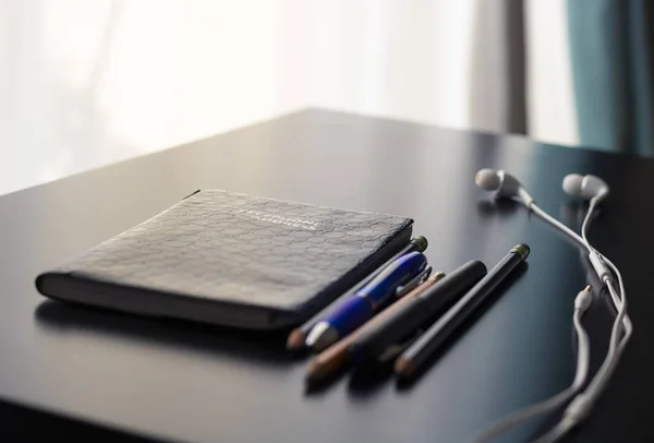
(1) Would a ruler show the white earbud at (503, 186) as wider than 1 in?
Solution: no
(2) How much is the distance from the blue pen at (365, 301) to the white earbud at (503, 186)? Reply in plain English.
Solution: The distance of the blue pen at (365, 301) from the white earbud at (503, 186) is about 9.0 in.
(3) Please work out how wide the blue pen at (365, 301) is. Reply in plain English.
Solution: For the blue pen at (365, 301), the width is 0.4 in.
